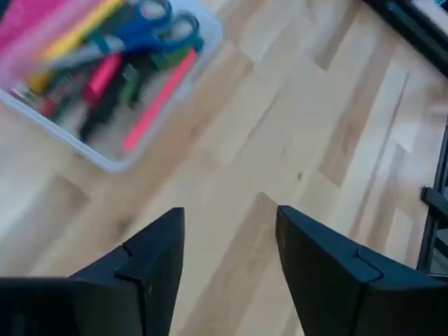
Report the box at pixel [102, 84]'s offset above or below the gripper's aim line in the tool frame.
30 millimetres up.
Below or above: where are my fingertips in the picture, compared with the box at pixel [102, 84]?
Below.
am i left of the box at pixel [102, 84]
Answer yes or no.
No.
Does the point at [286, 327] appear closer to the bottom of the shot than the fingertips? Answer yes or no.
Yes.
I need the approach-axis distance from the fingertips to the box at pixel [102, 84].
Approximately 206 millimetres.
